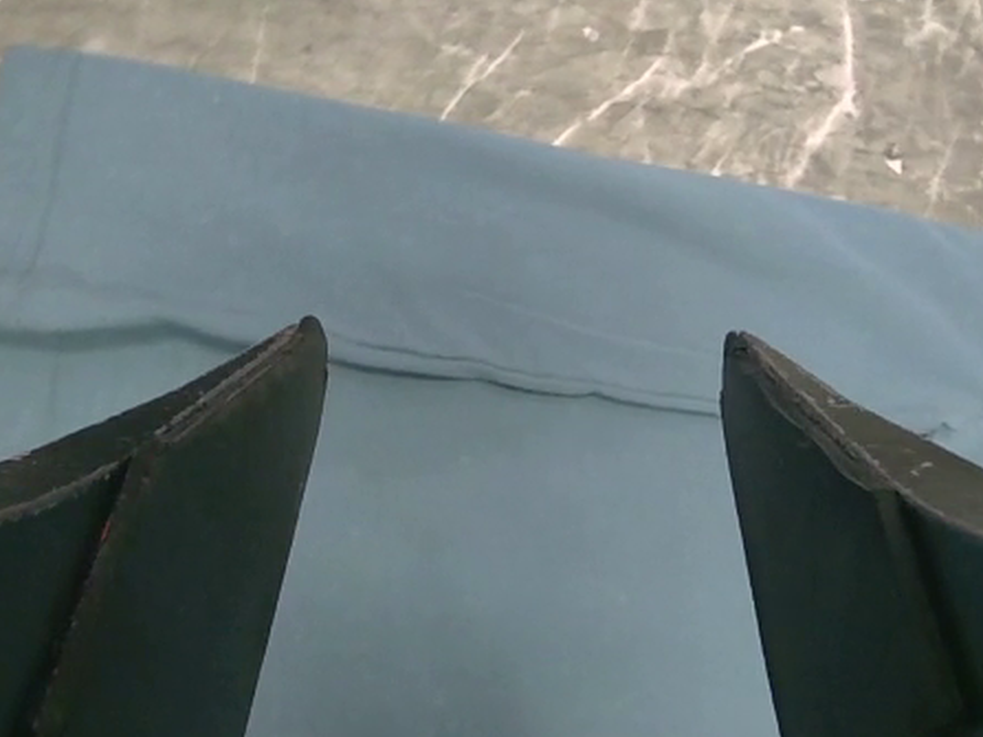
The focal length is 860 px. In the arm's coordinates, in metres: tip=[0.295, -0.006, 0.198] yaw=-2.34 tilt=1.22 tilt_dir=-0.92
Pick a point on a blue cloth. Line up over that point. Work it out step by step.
Blue cloth: pixel (517, 590)
Spot straight below the gripper: (349, 433)
Error right in the image ≈ 0.067 m
Error up in the image ≈ -0.055 m
Image right, in the arm's axes = (cos(yaw), sin(yaw)) = (cos(-2.34), sin(-2.34)) = (-0.696, -0.718)
Image up, in the arm's axes = (-sin(yaw), cos(yaw)) = (0.718, -0.696)
Move = error right · image right + error up · image up = 0.067 · (-0.696, -0.718) + (-0.055) · (0.718, -0.696) = (-0.086, -0.010) m
New position = tip + move = (0.295, -0.006) + (-0.086, -0.010) = (0.209, -0.016) m
Length of the move = √((-0.086)² + (-0.010)²) = 0.087 m
Lined up already (within 0.02 m)? 0.087 ≥ 0.02, so no
